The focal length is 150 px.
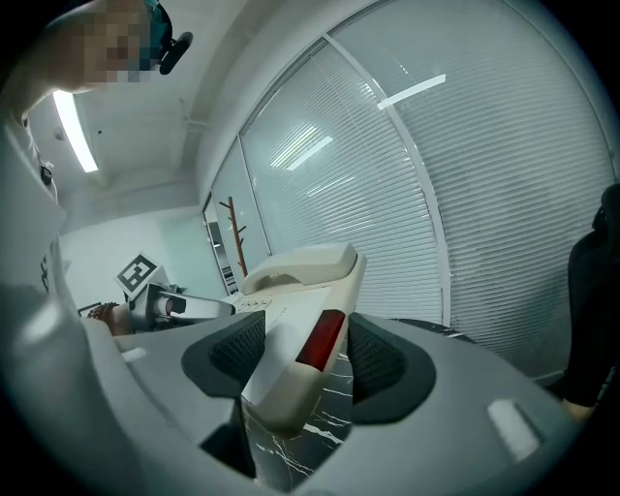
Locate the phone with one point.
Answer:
[290, 319]

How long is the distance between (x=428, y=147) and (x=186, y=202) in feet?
11.91

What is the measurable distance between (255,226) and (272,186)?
432 mm

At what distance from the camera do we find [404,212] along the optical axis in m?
0.56

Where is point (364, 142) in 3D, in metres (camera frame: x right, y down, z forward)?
(0.256, -0.478, 0.577)

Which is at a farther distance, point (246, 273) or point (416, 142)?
point (246, 273)

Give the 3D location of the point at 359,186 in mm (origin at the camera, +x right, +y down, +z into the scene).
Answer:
(240, -282, 653)

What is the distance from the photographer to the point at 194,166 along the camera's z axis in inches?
93.67

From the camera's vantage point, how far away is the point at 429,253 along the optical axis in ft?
1.70

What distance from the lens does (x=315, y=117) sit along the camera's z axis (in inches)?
26.98

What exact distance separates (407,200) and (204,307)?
28.11 inches

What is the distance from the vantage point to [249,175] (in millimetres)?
1193

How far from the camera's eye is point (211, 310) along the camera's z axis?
0.15 m

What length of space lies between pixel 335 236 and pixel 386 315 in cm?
51.4

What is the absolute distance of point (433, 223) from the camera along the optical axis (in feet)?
1.55

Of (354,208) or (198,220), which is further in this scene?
(198,220)

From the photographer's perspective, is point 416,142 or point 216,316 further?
point 416,142

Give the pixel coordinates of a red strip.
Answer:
[319,339]

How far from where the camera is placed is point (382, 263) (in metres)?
0.67
